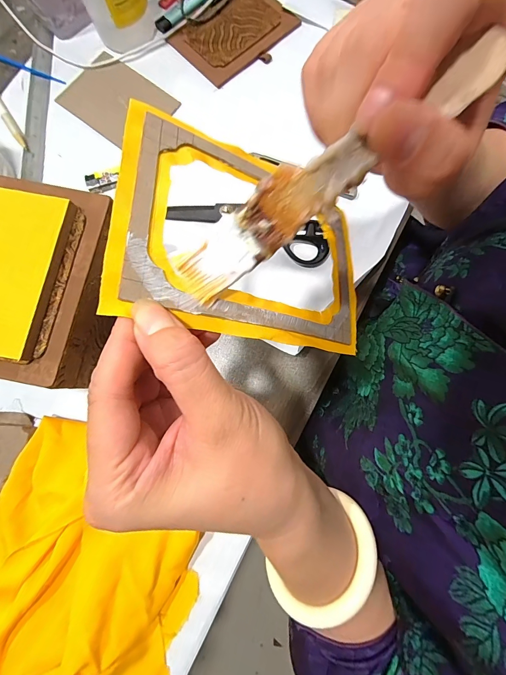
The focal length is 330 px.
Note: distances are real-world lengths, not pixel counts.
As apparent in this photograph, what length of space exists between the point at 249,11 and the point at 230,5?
0.03 m

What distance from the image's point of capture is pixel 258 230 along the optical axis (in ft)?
0.44

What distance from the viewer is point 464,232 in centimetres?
25.9

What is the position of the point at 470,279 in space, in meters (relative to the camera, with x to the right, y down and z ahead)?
(0.156, -0.042, 0.222)

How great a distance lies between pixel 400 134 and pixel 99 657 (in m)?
0.43

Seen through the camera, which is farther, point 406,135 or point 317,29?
point 317,29

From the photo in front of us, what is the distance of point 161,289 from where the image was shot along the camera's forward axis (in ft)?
0.47

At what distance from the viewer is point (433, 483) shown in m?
0.19

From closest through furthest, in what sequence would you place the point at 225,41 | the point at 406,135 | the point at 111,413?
1. the point at 406,135
2. the point at 111,413
3. the point at 225,41

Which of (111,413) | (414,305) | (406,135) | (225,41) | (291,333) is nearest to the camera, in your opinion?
(406,135)

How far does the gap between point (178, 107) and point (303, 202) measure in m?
0.40

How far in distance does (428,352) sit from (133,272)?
202mm

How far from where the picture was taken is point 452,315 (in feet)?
0.72

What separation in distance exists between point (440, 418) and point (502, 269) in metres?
0.11

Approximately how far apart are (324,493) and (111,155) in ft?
1.46

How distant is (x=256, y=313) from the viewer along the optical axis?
164mm

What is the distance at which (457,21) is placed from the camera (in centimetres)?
8.5

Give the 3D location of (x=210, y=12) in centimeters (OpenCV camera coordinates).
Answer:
(-5.7, -44.6, 42.8)

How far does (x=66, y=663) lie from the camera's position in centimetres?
29.6

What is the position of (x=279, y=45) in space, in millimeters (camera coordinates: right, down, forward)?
(37, -395, 419)

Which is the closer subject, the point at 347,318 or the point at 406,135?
the point at 406,135

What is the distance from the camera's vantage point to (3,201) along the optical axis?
28.1cm

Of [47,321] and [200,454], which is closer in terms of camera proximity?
[200,454]
